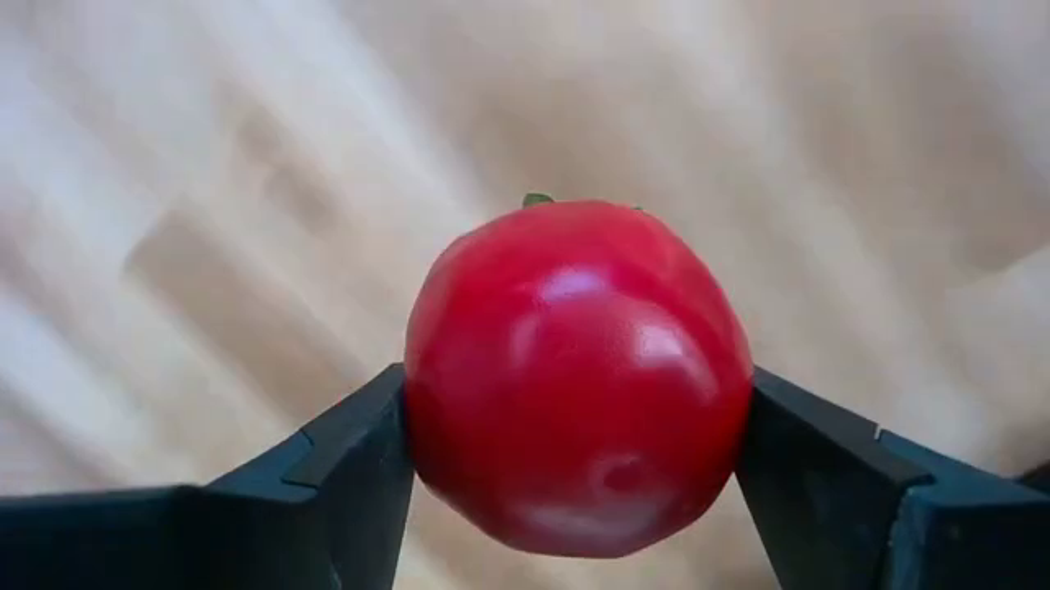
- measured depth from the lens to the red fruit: 8 centimetres.
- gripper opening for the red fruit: 6 centimetres.
